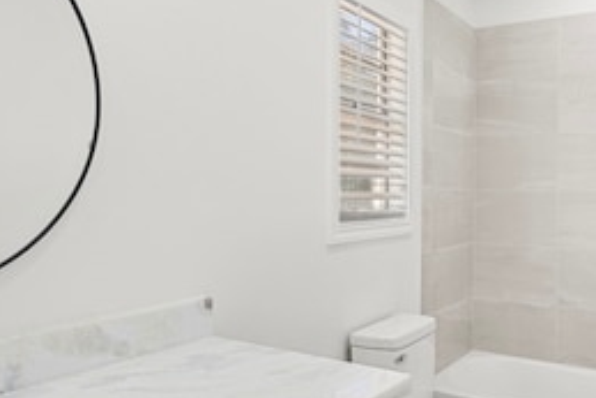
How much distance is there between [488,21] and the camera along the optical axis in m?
3.42

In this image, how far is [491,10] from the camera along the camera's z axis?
3.41 m

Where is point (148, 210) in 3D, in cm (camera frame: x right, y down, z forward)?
(-37, 3, 149)

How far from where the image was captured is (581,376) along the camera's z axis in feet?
10.00

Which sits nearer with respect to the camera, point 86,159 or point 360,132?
point 86,159

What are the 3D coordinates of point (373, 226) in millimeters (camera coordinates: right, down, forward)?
(308, 110, 2403)

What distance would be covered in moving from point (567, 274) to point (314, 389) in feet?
8.02

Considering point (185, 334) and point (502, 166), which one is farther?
point (502, 166)

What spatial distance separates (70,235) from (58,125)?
24cm

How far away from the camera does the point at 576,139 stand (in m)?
3.13

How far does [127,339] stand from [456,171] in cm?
224

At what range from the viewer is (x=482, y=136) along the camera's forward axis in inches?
135

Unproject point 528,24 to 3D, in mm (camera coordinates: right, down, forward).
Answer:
(1268, -961, 3278)

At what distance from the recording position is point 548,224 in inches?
126

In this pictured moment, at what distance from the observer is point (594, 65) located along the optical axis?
307cm

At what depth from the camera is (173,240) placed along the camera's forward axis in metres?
1.56

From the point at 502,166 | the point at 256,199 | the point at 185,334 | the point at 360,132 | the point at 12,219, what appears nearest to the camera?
the point at 12,219

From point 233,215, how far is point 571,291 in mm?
2192

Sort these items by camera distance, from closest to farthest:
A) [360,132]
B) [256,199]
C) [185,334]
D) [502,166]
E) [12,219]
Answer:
[12,219] → [185,334] → [256,199] → [360,132] → [502,166]

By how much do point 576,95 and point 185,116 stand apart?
2.35 metres

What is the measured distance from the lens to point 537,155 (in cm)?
324

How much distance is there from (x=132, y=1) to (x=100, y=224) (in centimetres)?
54
